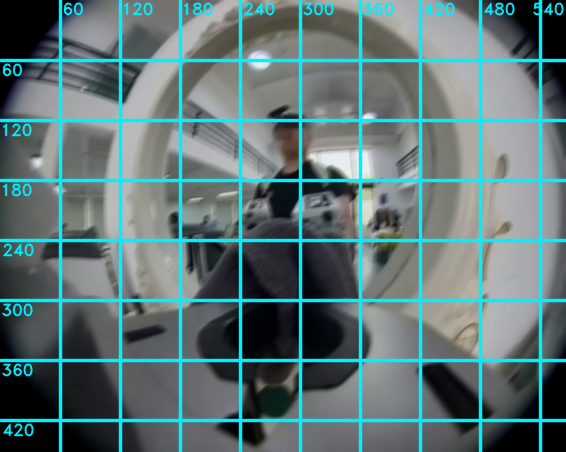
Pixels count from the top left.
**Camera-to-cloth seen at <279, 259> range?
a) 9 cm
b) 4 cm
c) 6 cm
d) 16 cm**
a

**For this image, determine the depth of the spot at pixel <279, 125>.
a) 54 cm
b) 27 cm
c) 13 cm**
a

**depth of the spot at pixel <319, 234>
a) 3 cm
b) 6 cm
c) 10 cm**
c

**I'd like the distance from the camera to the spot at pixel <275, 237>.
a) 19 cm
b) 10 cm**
b

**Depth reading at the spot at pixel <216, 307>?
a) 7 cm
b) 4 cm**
a

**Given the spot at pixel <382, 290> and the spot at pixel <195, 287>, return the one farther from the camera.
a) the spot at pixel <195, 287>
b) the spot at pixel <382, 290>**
a

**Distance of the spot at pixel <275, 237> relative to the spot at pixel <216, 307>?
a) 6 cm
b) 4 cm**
a

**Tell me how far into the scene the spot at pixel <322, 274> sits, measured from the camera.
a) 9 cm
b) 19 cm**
a

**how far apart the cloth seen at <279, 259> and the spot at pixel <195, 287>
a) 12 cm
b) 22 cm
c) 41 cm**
b

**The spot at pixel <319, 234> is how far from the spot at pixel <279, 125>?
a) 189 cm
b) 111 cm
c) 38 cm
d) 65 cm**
d

